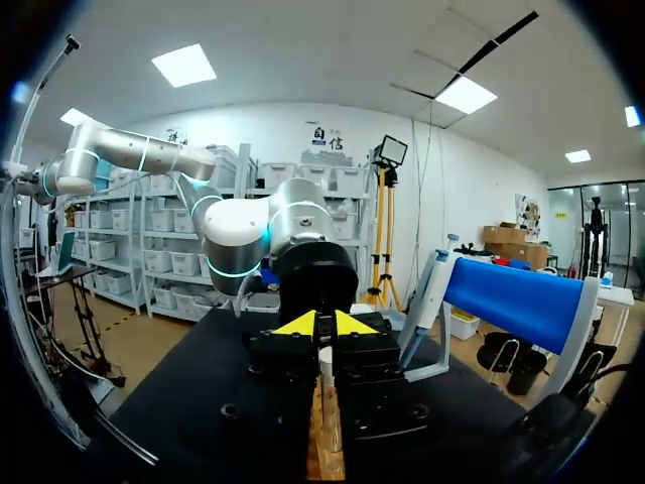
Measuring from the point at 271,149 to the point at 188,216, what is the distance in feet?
3.908

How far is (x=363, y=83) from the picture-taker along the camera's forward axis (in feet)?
6.060

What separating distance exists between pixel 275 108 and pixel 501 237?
11.724 ft

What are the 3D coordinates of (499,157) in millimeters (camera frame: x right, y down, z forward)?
(3170, -1434, 2748)

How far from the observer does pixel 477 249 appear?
8.861ft

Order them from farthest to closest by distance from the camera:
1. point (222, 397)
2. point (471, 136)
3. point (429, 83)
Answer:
point (471, 136)
point (429, 83)
point (222, 397)

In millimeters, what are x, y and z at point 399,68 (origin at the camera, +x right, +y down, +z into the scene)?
(708, -1635, 1504)

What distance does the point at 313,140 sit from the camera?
233.0 centimetres

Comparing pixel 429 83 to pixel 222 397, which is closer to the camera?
pixel 222 397

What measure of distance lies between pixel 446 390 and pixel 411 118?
308.1 centimetres

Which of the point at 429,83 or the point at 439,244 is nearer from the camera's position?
the point at 429,83

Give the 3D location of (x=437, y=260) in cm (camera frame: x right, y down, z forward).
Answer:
(16.0, 3.6, 27.6)

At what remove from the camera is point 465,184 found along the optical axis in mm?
2635

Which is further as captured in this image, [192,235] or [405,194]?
[405,194]

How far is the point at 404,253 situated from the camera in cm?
251.1

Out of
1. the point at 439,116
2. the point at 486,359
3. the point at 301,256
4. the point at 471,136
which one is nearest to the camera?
the point at 301,256

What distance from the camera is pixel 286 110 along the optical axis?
2.273 m

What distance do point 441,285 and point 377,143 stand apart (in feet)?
8.300

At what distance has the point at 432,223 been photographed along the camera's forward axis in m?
2.564

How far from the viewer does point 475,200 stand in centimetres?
267.1

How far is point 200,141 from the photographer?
2145 millimetres

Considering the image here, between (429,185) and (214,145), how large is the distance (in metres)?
2.595

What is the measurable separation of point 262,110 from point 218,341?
2.611 metres
